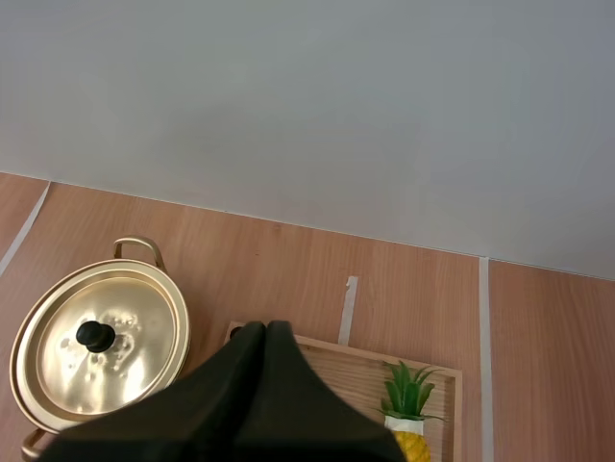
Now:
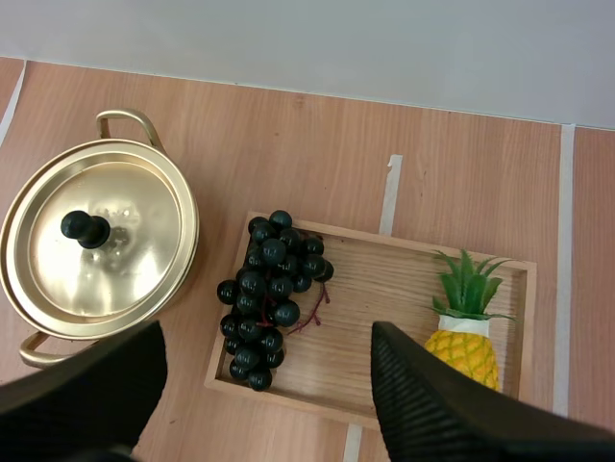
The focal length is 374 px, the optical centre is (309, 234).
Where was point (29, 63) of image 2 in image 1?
[52, 183]
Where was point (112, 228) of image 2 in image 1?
[117, 335]
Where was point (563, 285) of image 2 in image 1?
[486, 389]
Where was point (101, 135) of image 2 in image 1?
[114, 255]
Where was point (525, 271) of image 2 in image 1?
[453, 378]
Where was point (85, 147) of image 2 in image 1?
[99, 265]
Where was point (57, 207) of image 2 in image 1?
[66, 313]
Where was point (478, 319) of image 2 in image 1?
[414, 419]
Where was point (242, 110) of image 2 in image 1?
[229, 233]
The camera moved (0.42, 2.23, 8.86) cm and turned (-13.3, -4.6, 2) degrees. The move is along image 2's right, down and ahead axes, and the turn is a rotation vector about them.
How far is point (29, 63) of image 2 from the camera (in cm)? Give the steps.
In image 1: (52, 183)
Lens distortion: small
With the camera's turn undone = (52, 183) rotated by (13.3, 4.6, -2) degrees = (78, 104)
Disparity in x = 78 - 29 = 49 px
Pixels from centre = 78 - 309 = -231 px
Depth = (focal length * move right - pixels from centre * move ahead) / disparity = (374 * 0.42 - (-231) * 8.86) / 49 = (157.08 - (-2046.66)) / 49 = 2203.74 / 49 = 45.0 cm
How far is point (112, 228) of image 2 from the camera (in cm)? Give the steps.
In image 1: (117, 335)
Lens distortion: small
With the camera's turn undone = (117, 335) rotated by (13.3, 4.6, -2) degrees = (161, 249)
Disparity in x = 161 - 112 = 49 px
Pixels from centre = 161 - 309 = -148 px
Depth = (focal length * move right - pixels from centre * move ahead) / disparity = (374 * 0.42 - (-148) * 8.86) / 49 = (157.08 - (-1311.28)) / 49 = 1468.36 / 49 = 30.0 cm
